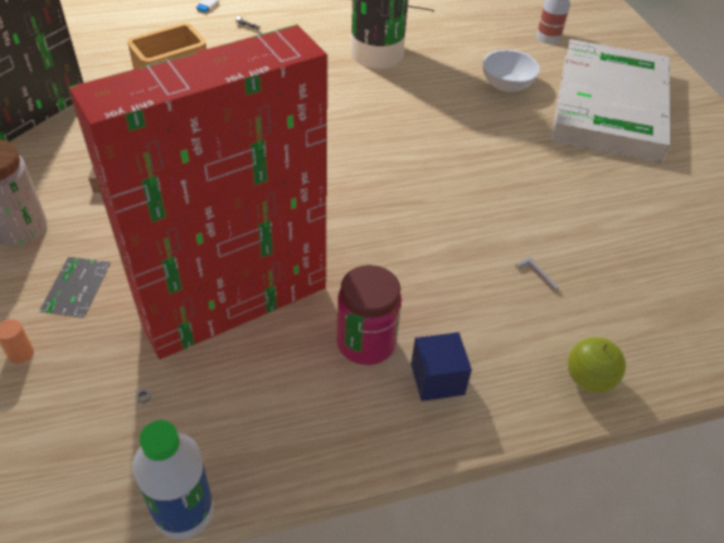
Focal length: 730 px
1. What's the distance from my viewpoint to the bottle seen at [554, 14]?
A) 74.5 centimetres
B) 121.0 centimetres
B)
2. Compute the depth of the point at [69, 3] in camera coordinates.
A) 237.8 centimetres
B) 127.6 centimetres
B)
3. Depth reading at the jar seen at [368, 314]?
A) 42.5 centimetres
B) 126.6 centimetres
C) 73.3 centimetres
C)
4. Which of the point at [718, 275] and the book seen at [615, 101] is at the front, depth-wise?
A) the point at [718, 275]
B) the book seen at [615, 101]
A)
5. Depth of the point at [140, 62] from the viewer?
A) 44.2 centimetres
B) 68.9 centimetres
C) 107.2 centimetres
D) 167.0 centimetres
C)
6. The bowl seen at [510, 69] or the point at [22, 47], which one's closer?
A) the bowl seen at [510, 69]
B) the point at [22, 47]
B)
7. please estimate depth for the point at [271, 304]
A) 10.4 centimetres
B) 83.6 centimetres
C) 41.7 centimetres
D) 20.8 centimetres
B)
